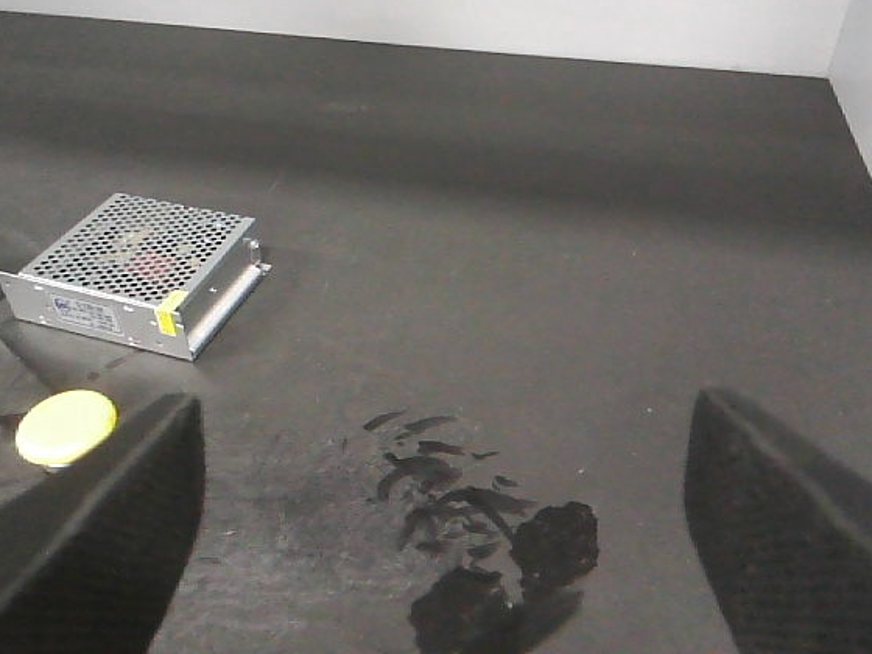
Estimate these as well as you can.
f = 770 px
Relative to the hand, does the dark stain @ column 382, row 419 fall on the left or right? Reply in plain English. In the photo, the dark stain @ column 382, row 419 is found to the left of the gripper.
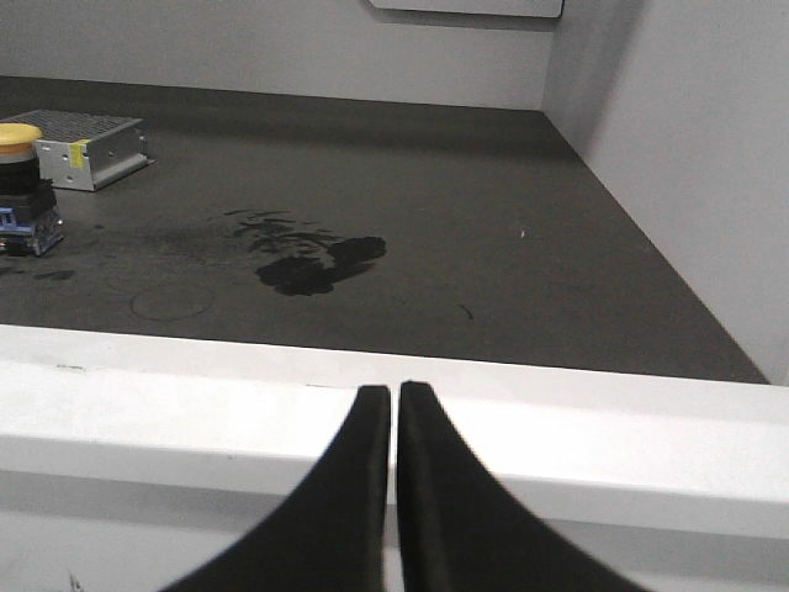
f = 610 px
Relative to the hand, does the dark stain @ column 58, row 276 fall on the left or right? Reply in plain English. In the photo, the dark stain @ column 58, row 276 is found to the left of the gripper.
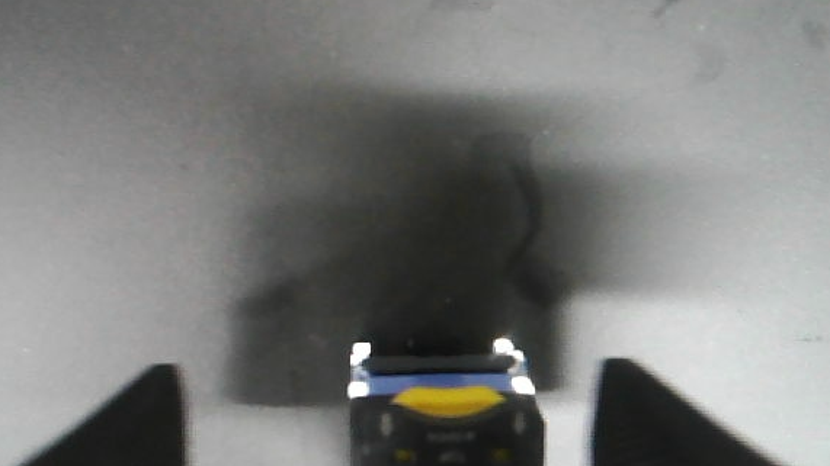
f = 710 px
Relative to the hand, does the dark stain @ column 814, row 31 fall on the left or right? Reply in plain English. In the photo, the dark stain @ column 814, row 31 is found to the right of the gripper.
